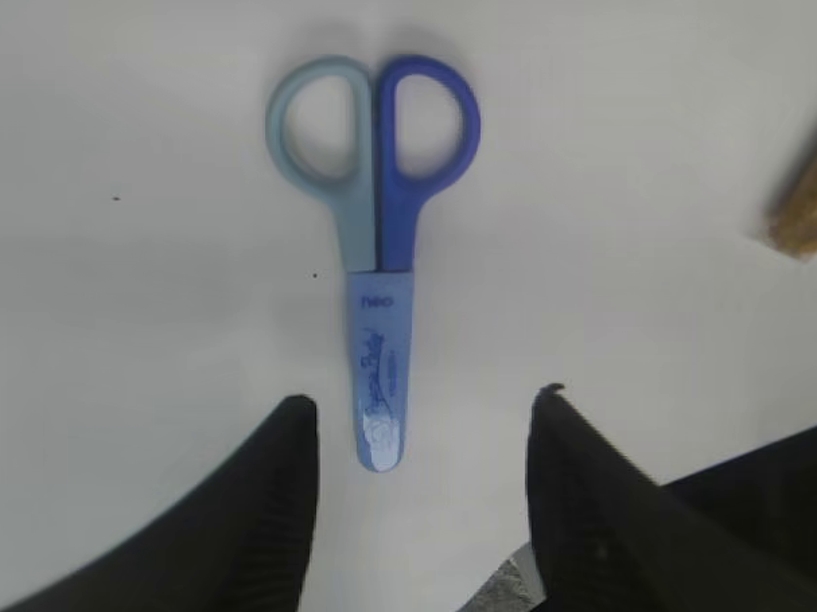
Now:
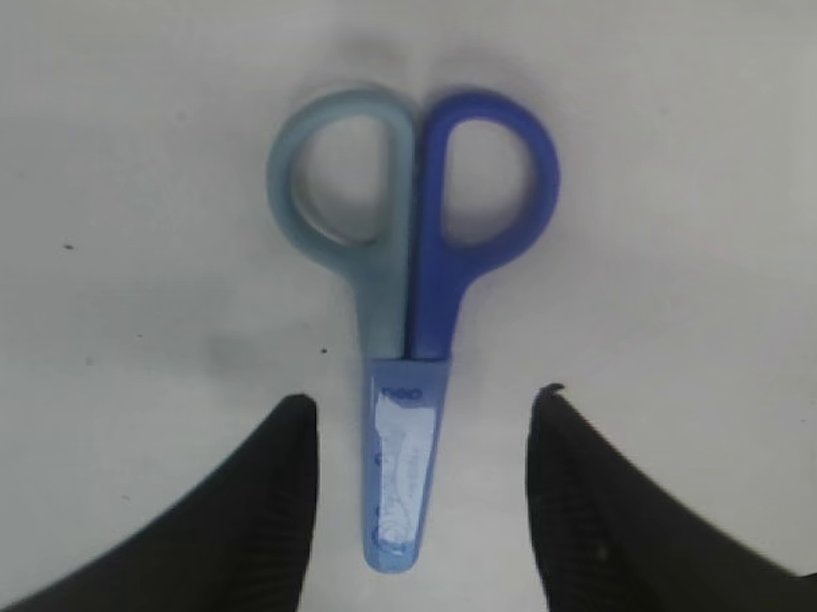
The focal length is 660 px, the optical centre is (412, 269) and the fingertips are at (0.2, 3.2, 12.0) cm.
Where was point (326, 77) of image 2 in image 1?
[301, 53]
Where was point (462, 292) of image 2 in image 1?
[417, 214]
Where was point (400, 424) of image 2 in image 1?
[378, 328]
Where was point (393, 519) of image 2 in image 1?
[380, 418]
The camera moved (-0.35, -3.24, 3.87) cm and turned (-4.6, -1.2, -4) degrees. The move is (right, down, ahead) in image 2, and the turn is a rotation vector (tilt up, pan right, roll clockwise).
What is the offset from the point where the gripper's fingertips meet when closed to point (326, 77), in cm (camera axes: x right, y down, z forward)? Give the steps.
Match in image 1: (301, 53)
Lens distortion: small
With the camera's turn undone = (301, 53) rotated by (4.6, 1.2, 4) degrees = (330, -14)
Parallax in y = -14 - 77 = -91 px
Pixels from centre = -14 - 269 = -283 px
Depth = (focal length * move down - pixels from centre * move ahead) / parallax = (660 * (-3.24) - (-283) * 3.87) / (-91) = (-2138.4 - (-1095.21)) / (-91) = -1043.19 / (-91) = 11.5 cm
Right of the camera = (x - centre x) * depth / focal length = (326 - 412) * 11.5 / 660 = -1.5 cm
Down from the camera = (y - centre y) * depth / focal length = (77 - 269) * 11.5 / 660 = -3.3 cm
From the fingertips = (right, down, depth) - fingertips = (-1.5, -3.3, 11.5) - (0.2, 3.2, 12.0) = (-1.7, -6.5, -0.5) cm
If I closed now, would that point be between the fingertips? no
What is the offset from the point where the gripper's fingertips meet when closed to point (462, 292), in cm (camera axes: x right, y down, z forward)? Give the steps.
Match in image 1: (417, 214)
Lens distortion: small
With the camera's turn undone = (417, 214) rotated by (4.6, 1.2, 4) degrees = (437, 161)
Parallax in y = 161 - 292 = -131 px
Pixels from centre = 161 - 269 = -108 px
Depth = (focal length * move down - pixels from centre * move ahead) / parallax = (660 * (-3.24) - (-108) * 3.87) / (-131) = (-2138.4 - (-417.96)) / (-131) = -1720.44 / (-131) = 13.1 cm
Right of the camera = (x - centre x) * depth / focal length = (462 - 412) * 13.1 / 660 = 1.0 cm
Down from the camera = (y - centre y) * depth / focal length = (292 - 269) * 13.1 / 660 = 0.5 cm
From the fingertips = (right, down, depth) - fingertips = (1.0, 0.5, 13.1) - (0.2, 3.2, 12.0) = (0.8, -2.7, 1.1) cm
If I closed now, would that point be between the fingertips? no
